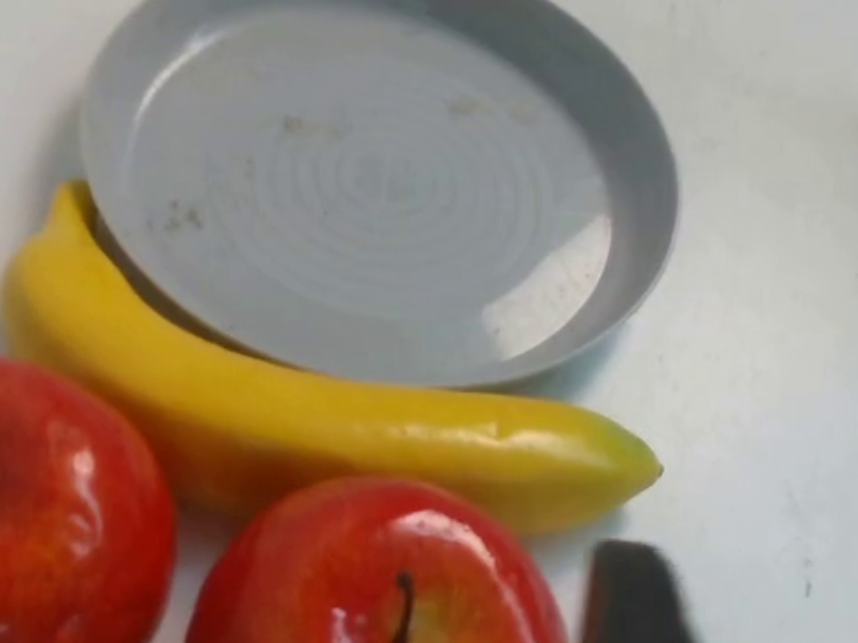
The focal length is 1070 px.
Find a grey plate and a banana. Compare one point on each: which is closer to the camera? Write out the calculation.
Grey plate: pixel (375, 167), depth ≈ 34.5 cm
Banana: pixel (304, 420), depth ≈ 25.6 cm
Depths: 25.6 < 34.5
Closer: banana
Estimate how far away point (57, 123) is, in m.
0.337
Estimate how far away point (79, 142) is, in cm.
33.5
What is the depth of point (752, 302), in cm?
33.9
